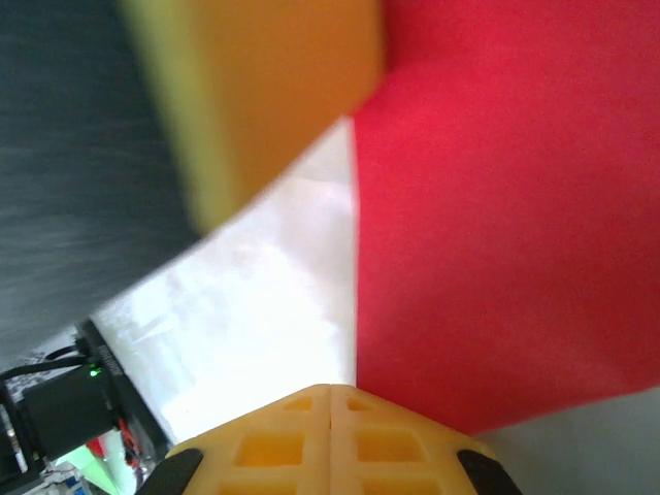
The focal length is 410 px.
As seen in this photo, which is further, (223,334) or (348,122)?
(223,334)

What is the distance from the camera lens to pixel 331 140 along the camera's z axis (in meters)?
0.080

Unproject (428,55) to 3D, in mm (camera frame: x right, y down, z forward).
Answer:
(15, -29, 60)

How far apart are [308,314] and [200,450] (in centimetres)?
4.7

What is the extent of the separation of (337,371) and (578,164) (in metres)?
0.073

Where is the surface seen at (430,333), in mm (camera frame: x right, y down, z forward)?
(18, 15, 74)

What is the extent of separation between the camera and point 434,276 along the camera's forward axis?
7.1 cm

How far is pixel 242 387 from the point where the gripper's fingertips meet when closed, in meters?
0.069

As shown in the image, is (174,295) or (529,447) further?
(174,295)

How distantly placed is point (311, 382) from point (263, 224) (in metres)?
0.046

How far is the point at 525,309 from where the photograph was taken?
0.197ft

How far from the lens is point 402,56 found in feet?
0.207

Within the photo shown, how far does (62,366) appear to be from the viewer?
1.165 ft

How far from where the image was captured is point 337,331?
0.097 metres

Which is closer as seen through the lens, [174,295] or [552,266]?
[552,266]

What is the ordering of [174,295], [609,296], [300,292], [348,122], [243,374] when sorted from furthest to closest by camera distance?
1. [174,295]
2. [243,374]
3. [300,292]
4. [348,122]
5. [609,296]

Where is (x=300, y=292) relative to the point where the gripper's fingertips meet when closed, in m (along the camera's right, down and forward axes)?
(-0.008, -0.025, 0.010)

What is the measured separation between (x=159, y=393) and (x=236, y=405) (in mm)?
129

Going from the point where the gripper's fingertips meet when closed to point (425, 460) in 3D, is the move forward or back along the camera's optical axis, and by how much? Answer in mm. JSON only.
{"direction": "back", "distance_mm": 31}

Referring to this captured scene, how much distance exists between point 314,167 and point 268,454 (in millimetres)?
56

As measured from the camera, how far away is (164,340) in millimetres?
216

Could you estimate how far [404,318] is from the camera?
78 mm

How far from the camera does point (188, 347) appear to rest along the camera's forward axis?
0.613ft

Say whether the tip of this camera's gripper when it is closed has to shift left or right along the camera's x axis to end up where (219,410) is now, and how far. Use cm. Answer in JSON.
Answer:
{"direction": "left", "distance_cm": 5.1}

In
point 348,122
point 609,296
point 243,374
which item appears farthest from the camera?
point 243,374

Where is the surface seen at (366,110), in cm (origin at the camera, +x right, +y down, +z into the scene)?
(0.6, -2.5, 7.2)

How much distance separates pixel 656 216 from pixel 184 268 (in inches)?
5.92
